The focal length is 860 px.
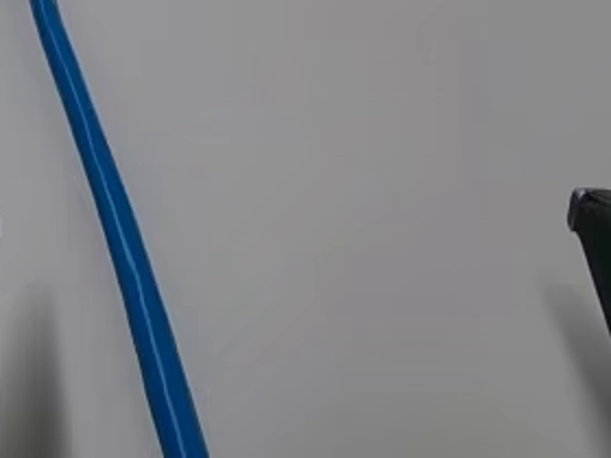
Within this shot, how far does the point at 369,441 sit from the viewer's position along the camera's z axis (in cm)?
11.8

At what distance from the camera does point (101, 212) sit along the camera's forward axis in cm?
13.1

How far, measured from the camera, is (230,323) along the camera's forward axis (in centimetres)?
12.5

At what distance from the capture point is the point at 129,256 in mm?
126

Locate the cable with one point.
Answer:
[101, 186]

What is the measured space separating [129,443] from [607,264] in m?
0.063

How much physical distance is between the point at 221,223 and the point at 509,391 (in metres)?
0.048

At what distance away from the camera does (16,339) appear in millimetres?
119

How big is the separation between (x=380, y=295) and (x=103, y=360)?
42 mm

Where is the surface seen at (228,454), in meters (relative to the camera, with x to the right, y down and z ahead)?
(-0.010, 0.029, 0.115)

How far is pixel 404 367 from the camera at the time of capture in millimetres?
125

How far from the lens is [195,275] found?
0.129 metres

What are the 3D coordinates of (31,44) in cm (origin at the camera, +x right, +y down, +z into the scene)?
(-5.0, -3.4, 15.1)

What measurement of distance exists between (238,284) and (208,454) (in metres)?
0.026

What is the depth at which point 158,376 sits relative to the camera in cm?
11.8
